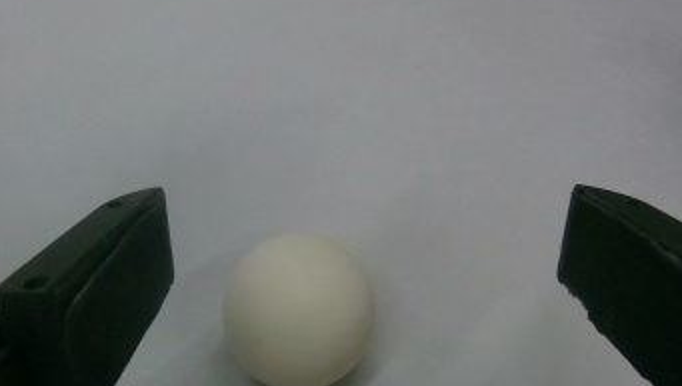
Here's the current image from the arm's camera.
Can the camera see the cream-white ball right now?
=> yes
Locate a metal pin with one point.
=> not in the image
